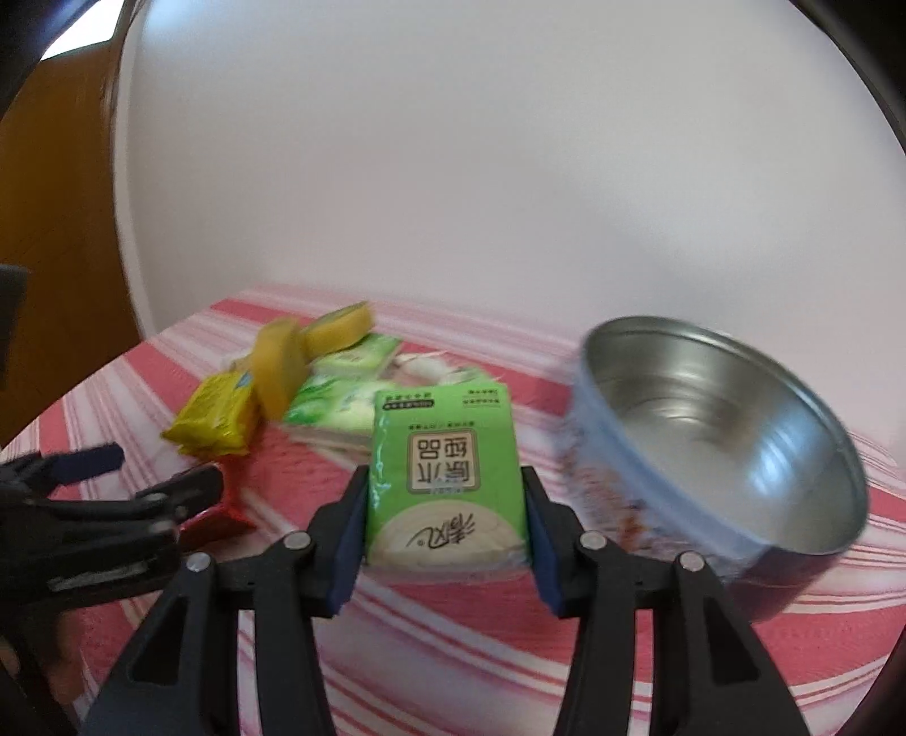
**Question:** What's the depth of the red-and-white striped cloth seen at column 435, row 660 in this frame, in centimeters? A rough figure will do. Just the number.
**Answer:** 13

**Question:** Please check if the green tissue pack seen at column 445, row 479's width goes beyond 10 cm. True or false?
**Answer:** false

**Question:** How far into the scene is the green tissue pack seen at column 445, row 479, counting from the camera, in centimeters? A rough figure will do. Just the number.
**Answer:** 10

